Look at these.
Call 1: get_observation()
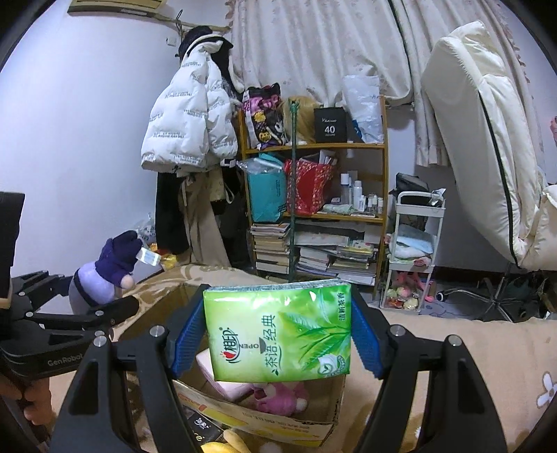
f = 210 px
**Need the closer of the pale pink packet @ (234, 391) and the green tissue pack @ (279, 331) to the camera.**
the green tissue pack

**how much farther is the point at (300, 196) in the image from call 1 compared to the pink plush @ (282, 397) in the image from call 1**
roughly 31.6 in

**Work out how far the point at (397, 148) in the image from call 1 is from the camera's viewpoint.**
roughly 37.6 in

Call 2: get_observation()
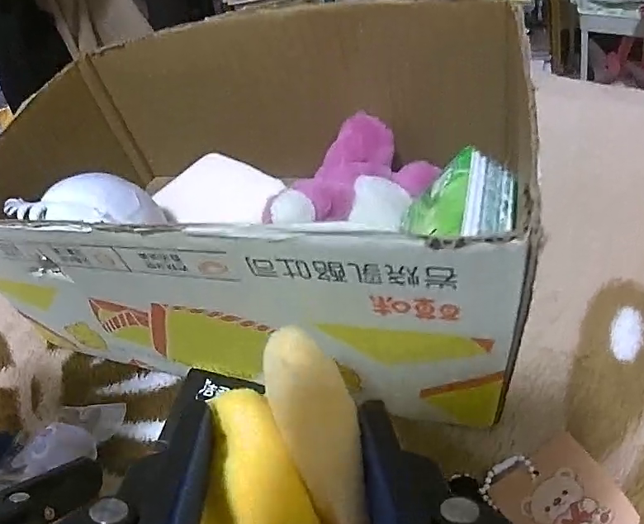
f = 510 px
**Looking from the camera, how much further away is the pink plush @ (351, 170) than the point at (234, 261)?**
roughly 3.7 in

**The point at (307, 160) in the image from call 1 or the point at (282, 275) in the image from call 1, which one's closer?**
the point at (307, 160) in the image from call 1

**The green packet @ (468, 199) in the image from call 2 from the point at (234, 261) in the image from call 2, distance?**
roughly 3.2 in

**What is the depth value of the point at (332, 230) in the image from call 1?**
roughly 41.0 in

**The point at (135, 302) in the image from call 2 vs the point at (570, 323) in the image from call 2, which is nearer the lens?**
the point at (135, 302) in the image from call 2

